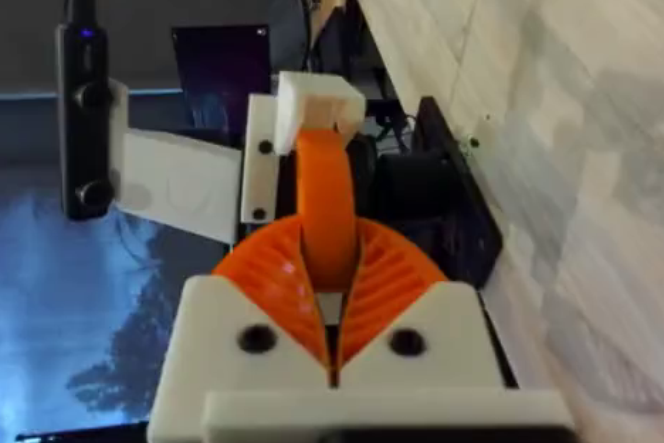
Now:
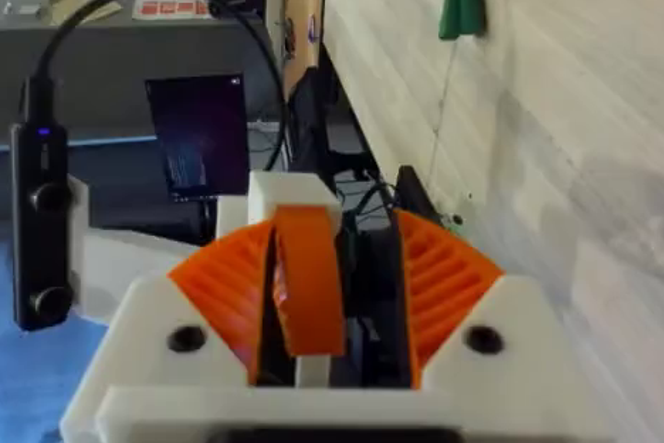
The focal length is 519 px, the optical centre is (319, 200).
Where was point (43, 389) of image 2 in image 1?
[72, 327]
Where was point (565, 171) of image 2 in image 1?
[582, 82]
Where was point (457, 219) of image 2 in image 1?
[474, 142]
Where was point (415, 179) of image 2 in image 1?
[435, 108]
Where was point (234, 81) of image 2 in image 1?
[260, 32]
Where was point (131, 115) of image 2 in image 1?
[157, 67]
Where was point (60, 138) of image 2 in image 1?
[101, 41]
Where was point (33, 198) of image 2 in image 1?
[77, 96]
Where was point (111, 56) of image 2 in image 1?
[136, 5]
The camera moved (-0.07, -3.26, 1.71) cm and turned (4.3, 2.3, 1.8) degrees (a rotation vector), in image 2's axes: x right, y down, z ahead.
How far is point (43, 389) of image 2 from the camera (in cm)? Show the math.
In image 1: (72, 327)
Lens distortion: small
Corrected for the turn = (72, 327) rotated by (-4.3, -2.3, -1.8) degrees = (45, 381)
Shift in y = 381 - 389 = -8 px, too small to triangulate
Depth by eye ≈ 219.6 cm
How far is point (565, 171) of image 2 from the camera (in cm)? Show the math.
In image 1: (582, 82)
Lens distortion: small
Corrected for the turn = (582, 82) rotated by (-4.3, -2.3, -1.8) degrees = (550, 117)
Shift in y = 117 - 171 = -54 px
Pixels from centre = 117 - 200 = -83 px
Depth = (focal length × move down - pixels from centre × move ahead) / shift = (519 × (-3.26) - (-83) × 1.71) / (-54) = (-1691.94 - (-141.93)) / (-54) = -1550.01 / (-54) = 28.7 cm
